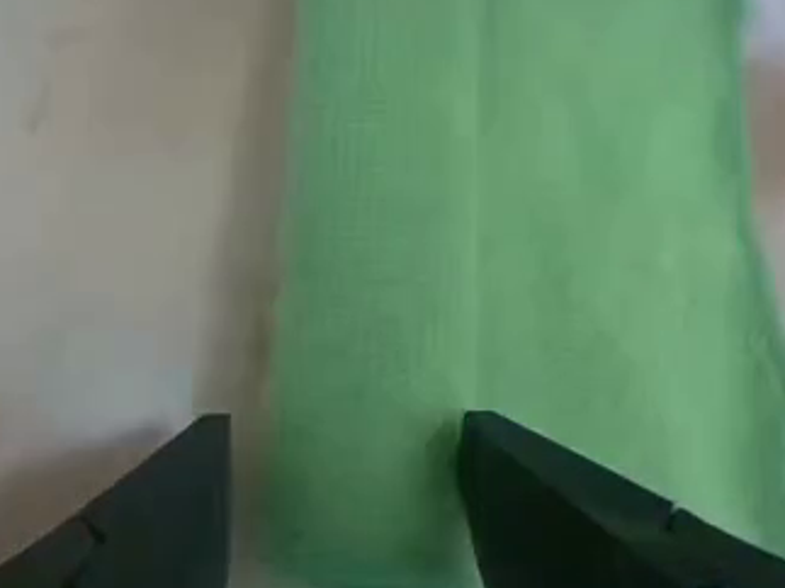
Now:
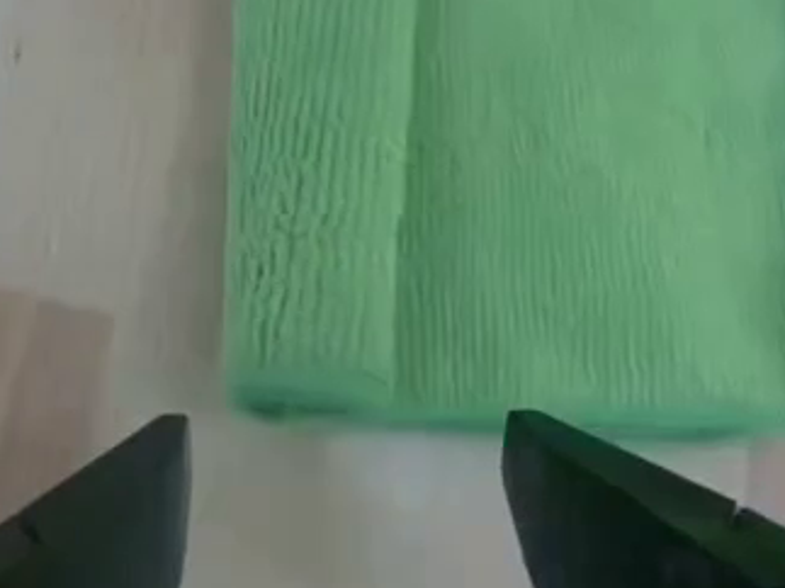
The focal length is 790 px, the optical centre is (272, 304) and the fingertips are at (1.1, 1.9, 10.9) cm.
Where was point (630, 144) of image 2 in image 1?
[631, 316]
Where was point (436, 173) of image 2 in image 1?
[488, 325]
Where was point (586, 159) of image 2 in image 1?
[599, 323]
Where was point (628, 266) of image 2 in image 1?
[636, 435]
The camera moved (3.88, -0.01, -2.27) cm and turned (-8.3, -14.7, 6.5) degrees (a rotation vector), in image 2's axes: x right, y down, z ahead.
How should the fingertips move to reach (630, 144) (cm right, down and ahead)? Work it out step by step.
Same point in image 1: (631, 316)
Lens distortion: small
Without the rotation = (631, 316) rotated by (8.3, 14.7, -6.5) degrees = (914, 131)
Parallax in x = 914 - 630 = 284 px
Pixels from centre = 914 - 272 = 642 px
Depth = (focal length · move right - pixels from centre · move ahead) / parallax = (790 · 3.88 - 642 · (-2.27)) / 284 = (3065.2 - (-1457.34)) / 284 = 4522.54 / 284 = 15.9 cm
Right of the camera = (x - centre x) · depth / focal length = (630 - 272) · 15.9 / 790 = 7.2 cm
Down from the camera = (y - centre y) · depth / focal length = (144 - 304) · 15.9 / 790 = -3.2 cm
From the fingertips = (right, down, depth) - fingertips = (7.2, -3.2, 15.9) - (1.1, 1.9, 10.9) = (6.1, -5.1, 5.0) cm
Would the fingertips close on that exact spot? no
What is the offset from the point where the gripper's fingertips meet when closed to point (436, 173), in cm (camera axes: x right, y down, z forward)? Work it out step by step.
Same point in image 1: (488, 325)
Lens distortion: small
Without the rotation = (488, 325) rotated by (8.3, 14.7, -6.5) degrees = (725, 165)
Parallax in x = 725 - 436 = 289 px
Pixels from centre = 725 - 272 = 453 px
Depth = (focal length · move right - pixels from centre · move ahead) / parallax = (790 · 3.88 - 453 · (-2.27)) / 289 = (3065.2 - (-1028.31)) / 289 = 4093.51 / 289 = 14.2 cm
Right of the camera = (x - centre x) · depth / focal length = (436 - 272) · 14.2 / 790 = 2.9 cm
Down from the camera = (y - centre y) · depth / focal length = (173 - 304) · 14.2 / 790 = -2.4 cm
From the fingertips = (right, down, depth) - fingertips = (2.9, -2.4, 14.2) - (1.1, 1.9, 10.9) = (1.8, -4.3, 3.3) cm
Would the fingertips close on that exact spot? no
